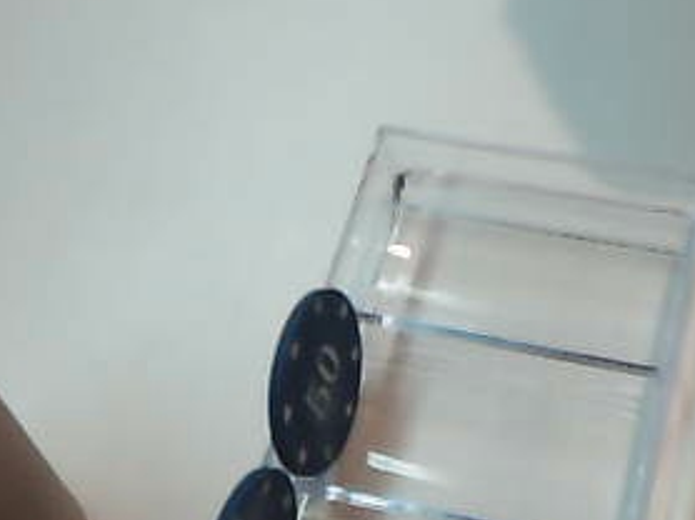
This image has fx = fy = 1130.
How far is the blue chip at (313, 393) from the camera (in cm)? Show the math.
Real size ~ 3.7 cm
Edges: (303, 476), (326, 290)
Size in pixels = sqrt((326 - 303)**2 + (476 - 290)**2) = 187 px
Distance from the camera = focal length * real size / size in pixels = 1130 * 3.7 / 187 = 22.4 cm
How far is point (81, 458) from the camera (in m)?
0.25
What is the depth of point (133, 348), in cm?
26.3
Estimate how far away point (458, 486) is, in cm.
24.0
